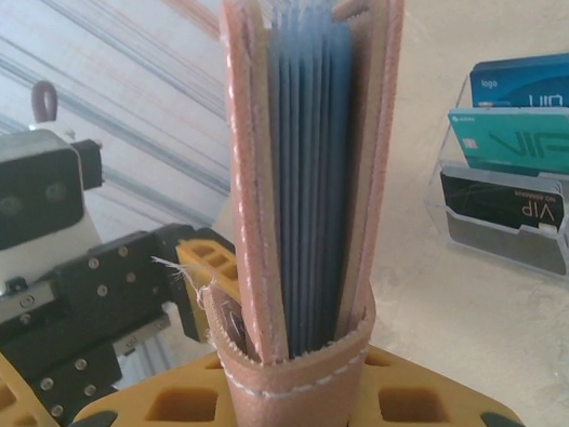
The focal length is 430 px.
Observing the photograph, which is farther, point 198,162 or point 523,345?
point 198,162

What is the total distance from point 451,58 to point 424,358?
29.9 centimetres

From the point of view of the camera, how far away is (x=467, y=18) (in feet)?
1.436

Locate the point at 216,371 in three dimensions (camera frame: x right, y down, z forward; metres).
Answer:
(-0.012, 0.029, 0.077)

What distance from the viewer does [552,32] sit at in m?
0.345

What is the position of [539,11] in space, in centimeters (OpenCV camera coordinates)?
(22.6, -17.9, 36.7)

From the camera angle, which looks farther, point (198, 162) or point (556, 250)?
point (198, 162)

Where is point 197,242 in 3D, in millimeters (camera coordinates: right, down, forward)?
(-46, 15, 226)

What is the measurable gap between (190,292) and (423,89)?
0.341 m

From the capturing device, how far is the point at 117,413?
6.4 centimetres

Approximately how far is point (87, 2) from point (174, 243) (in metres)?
0.554

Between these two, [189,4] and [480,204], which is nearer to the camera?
[480,204]

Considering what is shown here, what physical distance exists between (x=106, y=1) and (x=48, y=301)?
0.573 metres

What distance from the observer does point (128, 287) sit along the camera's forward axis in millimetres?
223

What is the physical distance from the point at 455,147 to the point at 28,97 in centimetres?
57.9

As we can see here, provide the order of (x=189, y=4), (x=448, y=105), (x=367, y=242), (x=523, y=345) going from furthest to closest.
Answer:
1. (x=189, y=4)
2. (x=448, y=105)
3. (x=523, y=345)
4. (x=367, y=242)

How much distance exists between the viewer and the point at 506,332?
0.272 m

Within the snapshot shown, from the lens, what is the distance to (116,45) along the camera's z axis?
64.6 centimetres

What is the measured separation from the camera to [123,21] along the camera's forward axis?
642 mm

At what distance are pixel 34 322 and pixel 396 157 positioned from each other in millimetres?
344

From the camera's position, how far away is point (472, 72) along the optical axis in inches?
11.61

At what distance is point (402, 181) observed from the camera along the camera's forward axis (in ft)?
1.339

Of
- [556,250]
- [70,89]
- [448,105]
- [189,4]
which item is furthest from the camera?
[189,4]
